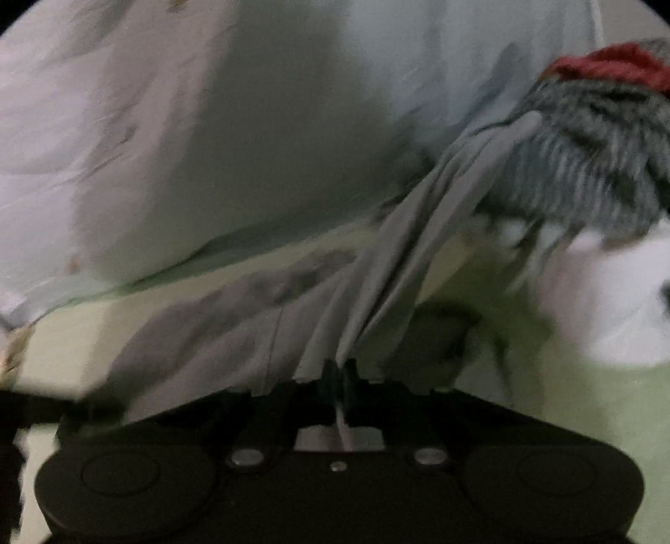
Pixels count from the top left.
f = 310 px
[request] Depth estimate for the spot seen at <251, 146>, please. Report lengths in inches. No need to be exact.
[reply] 13 inches
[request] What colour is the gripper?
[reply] Black
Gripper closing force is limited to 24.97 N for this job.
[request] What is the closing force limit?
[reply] 24.97 N
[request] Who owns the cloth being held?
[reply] Can't tell from the photo
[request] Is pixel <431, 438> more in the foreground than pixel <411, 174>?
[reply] Yes
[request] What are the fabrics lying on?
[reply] A pale yellow-green surface
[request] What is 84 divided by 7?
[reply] 84 divided by 7 is 12.
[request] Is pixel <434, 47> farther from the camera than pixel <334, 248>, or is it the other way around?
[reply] Pixel <334, 248>
